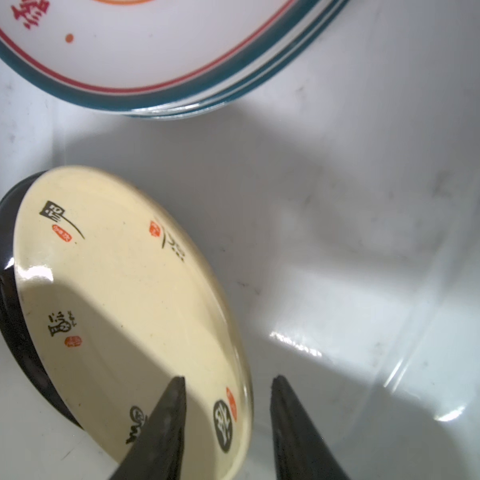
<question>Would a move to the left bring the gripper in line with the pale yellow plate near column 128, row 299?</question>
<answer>yes</answer>
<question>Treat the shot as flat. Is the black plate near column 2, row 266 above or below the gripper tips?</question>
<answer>above</answer>
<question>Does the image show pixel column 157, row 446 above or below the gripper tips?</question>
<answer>below</answer>
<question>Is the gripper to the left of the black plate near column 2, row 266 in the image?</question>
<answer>no</answer>
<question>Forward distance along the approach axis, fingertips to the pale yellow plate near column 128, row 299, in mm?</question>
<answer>around 51 millimeters</answer>
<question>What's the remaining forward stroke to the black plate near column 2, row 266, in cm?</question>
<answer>around 7.4 centimeters</answer>
